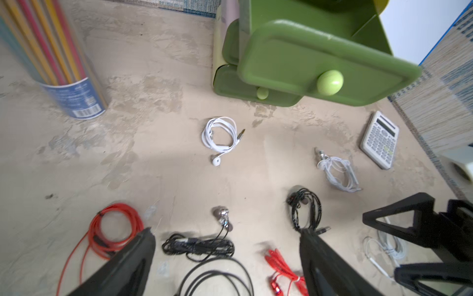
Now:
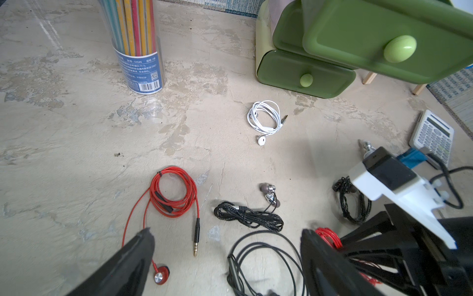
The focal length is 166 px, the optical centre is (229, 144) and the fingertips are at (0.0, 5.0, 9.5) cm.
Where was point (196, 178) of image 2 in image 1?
[143, 212]
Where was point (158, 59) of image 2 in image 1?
[92, 82]
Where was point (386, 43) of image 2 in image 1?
[318, 76]
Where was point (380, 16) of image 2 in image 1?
[307, 54]
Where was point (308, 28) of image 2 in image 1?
[241, 61]
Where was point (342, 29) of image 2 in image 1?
[274, 64]
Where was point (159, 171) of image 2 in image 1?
[99, 211]
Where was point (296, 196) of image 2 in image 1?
[250, 216]
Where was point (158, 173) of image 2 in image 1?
[98, 213]
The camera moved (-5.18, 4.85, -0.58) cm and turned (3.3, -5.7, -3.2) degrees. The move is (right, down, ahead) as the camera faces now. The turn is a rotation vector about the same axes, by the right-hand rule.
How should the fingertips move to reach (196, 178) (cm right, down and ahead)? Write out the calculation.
In image 1: (143, 212)
Lens distortion: small
With the camera's turn undone = (143, 212) rotated by (-3.3, 5.7, 3.2) degrees = (157, 216)
Parallax in x = 157 - 196 = -39 px
Pixels from centre = 157 - 229 = -72 px
Depth = (focal length · move right - pixels from centre · move ahead) / parallax = (166 · (-5.18) - (-72) · (-0.58)) / (-39) = (-859.88 - 41.76) / (-39) = -901.64 / (-39) = 23.1 cm
Right of the camera ≈ -4.6 cm
Down from the camera ≈ 4.5 cm
From the fingertips = (right, down, depth) - fingertips = (-4.6, 4.5, 23.1) - (0.0, 5.0, 9.5) = (-4.6, -0.5, 13.6) cm
Between the fingers? no
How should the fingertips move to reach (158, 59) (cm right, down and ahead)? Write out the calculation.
In image 1: (92, 82)
Lens distortion: small
With the camera's turn undone = (92, 82) rotated by (-3.3, 5.7, 3.2) degrees = (123, 90)
Parallax in x = 123 - 158 = -35 px
Pixels from centre = 123 - 229 = -106 px
Depth = (focal length · move right - pixels from centre · move ahead) / parallax = (166 · (-5.18) - (-106) · (-0.58)) / (-35) = (-859.88 - 61.48) / (-35) = -921.36 / (-35) = 26.3 cm
Right of the camera ≈ -11.2 cm
Down from the camera ≈ -12.6 cm
From the fingertips = (right, down, depth) - fingertips = (-11.2, -12.6, 26.3) - (0.0, 5.0, 9.5) = (-11.2, -17.6, 16.8) cm
Between the fingers? no
